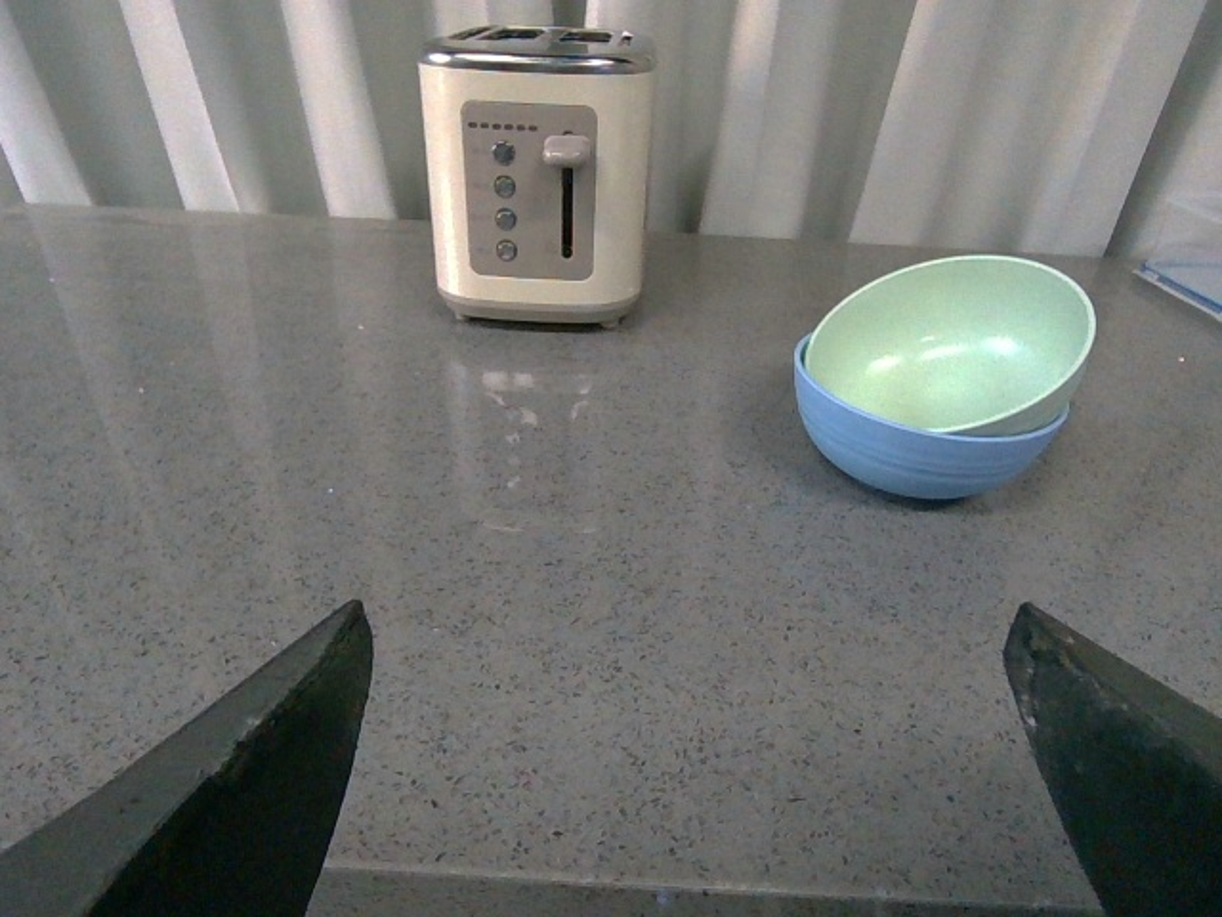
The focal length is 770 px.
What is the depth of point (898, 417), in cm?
42.8
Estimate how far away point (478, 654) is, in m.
0.294
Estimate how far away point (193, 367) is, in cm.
49.6
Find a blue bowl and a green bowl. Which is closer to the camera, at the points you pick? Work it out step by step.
Blue bowl: pixel (902, 459), depth ≈ 36.4 cm
Green bowl: pixel (969, 344), depth ≈ 42.7 cm
Compare the depths: 36.4 < 42.7
Answer: blue bowl
